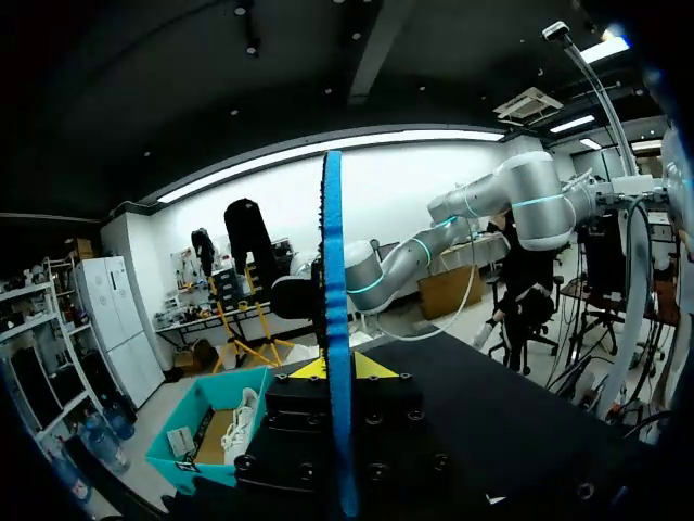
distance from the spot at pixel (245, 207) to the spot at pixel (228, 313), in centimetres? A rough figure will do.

~135 centimetres

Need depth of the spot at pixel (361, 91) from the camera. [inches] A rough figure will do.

~90 inches

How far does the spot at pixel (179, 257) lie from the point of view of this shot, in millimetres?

~2892 millimetres

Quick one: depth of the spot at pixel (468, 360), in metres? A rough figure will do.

~0.63 metres

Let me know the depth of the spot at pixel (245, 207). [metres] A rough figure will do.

~2.02 metres

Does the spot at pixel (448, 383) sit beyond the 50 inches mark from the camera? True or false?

false

